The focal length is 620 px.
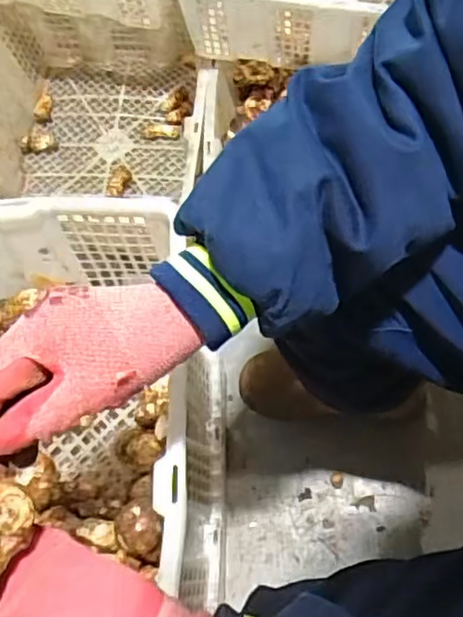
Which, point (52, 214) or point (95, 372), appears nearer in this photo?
point (95, 372)

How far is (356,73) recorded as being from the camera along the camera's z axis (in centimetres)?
34.1

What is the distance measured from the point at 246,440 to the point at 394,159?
0.594 m

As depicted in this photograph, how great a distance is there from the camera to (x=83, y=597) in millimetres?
313

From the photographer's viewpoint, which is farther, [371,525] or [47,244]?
[371,525]

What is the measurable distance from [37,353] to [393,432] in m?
0.629

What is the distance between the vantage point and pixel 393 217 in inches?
13.18

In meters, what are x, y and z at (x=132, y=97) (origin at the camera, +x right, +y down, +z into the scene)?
(-0.169, -0.374, 1.087)

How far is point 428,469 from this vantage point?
2.681 ft

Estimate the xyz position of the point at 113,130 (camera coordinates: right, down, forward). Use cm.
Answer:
(-19.5, -30.7, 106.3)

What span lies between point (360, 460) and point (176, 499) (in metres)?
0.449

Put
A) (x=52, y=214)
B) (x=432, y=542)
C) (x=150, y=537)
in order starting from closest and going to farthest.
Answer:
1. (x=150, y=537)
2. (x=52, y=214)
3. (x=432, y=542)

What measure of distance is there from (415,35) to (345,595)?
34.5cm

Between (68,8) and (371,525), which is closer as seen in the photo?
(371,525)

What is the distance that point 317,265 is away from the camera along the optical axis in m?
0.340

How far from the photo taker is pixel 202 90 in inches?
34.59

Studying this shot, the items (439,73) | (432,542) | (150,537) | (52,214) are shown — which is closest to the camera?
(439,73)

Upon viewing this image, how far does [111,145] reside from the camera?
1.047 metres

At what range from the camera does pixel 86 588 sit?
12.46 inches

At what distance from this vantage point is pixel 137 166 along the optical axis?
1033mm

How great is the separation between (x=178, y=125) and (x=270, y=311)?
771mm

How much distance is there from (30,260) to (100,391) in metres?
0.319

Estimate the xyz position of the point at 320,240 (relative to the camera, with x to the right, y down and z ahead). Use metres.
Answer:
(0.050, -0.038, 0.333)
